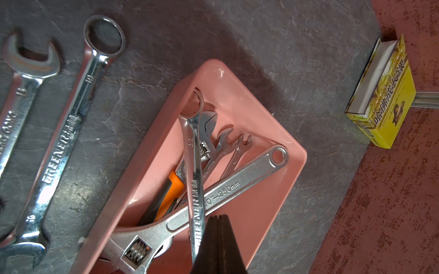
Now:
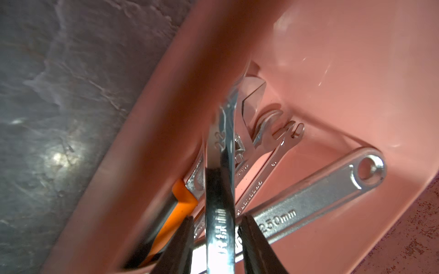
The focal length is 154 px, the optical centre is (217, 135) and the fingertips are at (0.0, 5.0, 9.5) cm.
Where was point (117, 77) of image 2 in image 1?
[141, 116]
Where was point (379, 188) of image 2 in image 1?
[286, 166]
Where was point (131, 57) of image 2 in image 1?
[148, 107]
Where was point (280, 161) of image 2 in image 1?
[240, 160]
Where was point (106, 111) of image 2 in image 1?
[134, 133]
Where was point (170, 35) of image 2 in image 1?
[166, 95]
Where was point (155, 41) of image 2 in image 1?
[159, 99]
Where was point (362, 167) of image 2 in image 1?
[275, 155]
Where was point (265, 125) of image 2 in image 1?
[222, 136]
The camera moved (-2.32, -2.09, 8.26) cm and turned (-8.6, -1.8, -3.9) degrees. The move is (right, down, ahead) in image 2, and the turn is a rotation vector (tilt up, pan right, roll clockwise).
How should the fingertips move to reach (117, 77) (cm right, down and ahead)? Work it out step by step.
Same point in image 1: (141, 116)
Lens distortion: small
Without the rotation = (141, 116) rotated by (8.6, 1.8, 3.9) degrees = (147, 87)
Disparity in x = 147 - 117 = 30 px
Pixels from centre = 147 - 217 = -70 px
Depth = (focal length × move right - pixels from centre × move ahead) / disparity = (154 × (-2.32) - (-70) × 8.26) / 30 = (-357.28 - (-578.2)) / 30 = 220.92 / 30 = 7.4 cm
Right of the camera ≈ -4.8 cm
Down from the camera ≈ -2.6 cm
From the fingertips = (right, down, depth) - fingertips = (-4.8, -2.6, 7.4) - (0.0, 5.0, 9.5) = (-4.8, -7.6, -2.1) cm
Between the fingers? no
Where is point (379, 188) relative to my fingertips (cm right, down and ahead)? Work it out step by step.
Same point in image 1: (286, 166)
Lens distortion: small
Without the rotation = (286, 166) rotated by (8.6, 1.8, 3.9) degrees = (289, 147)
Disparity in x = 289 - 379 = -90 px
Pixels from centre = 289 - 217 = 72 px
Depth = (focal length × move right - pixels from centre × move ahead) / disparity = (154 × (-2.32) - 72 × 8.26) / (-90) = (-357.28 - 594.72) / (-90) = -952 / (-90) = 10.6 cm
Right of the camera ≈ 11.2 cm
Down from the camera ≈ 3.4 cm
From the fingertips = (right, down, depth) - fingertips = (11.2, 3.4, 10.6) - (0.0, 5.0, 9.5) = (11.2, -1.6, 1.1) cm
Between the fingers? no
